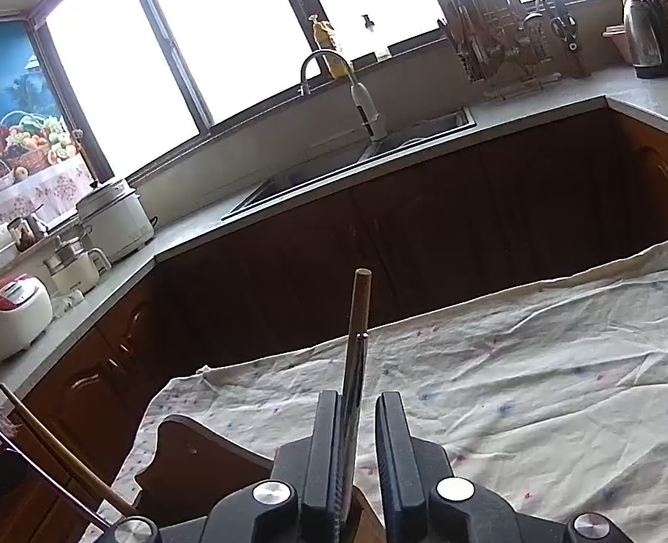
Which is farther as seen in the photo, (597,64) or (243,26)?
(243,26)

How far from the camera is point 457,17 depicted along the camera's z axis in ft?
4.069

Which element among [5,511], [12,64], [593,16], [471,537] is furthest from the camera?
[12,64]

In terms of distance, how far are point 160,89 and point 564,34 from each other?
5.745 feet

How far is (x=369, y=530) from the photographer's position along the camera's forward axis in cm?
16.1

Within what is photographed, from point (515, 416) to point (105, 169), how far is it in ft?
7.760

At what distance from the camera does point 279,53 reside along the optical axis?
1.772 meters

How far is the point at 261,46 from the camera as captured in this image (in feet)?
5.820

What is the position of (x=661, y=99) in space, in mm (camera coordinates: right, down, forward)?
(681, -369, 712)

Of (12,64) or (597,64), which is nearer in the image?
(597,64)

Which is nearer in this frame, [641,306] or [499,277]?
[641,306]

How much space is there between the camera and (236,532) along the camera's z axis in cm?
6.5

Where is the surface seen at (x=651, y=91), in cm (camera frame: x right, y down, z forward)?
(72.2, -42.2, 78.7)

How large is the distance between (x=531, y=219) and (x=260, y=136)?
1.117m

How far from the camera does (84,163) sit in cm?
206.6

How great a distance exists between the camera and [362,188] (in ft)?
3.833

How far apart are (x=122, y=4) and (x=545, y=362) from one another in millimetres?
2326

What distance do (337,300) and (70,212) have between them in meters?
1.455

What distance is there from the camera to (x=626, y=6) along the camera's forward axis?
2.843 feet

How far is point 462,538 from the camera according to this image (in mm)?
66

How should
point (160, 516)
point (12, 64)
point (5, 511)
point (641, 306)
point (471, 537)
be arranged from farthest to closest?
point (12, 64) > point (5, 511) > point (641, 306) > point (160, 516) > point (471, 537)

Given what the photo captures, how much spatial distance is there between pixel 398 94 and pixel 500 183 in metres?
0.645

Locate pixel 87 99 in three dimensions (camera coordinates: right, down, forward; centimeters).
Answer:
(-131.5, -92.3, 202.7)
